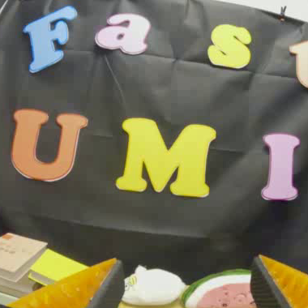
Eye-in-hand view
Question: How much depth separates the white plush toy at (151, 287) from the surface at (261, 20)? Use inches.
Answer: 15.5

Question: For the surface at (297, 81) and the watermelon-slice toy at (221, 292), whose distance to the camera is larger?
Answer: surface at (297, 81)

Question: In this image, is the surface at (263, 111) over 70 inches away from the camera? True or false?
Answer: False

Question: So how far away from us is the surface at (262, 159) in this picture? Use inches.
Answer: 37.0

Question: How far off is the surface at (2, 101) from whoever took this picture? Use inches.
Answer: 37.8

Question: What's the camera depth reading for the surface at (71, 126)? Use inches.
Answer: 37.9

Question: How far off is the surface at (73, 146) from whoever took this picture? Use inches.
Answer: 37.6

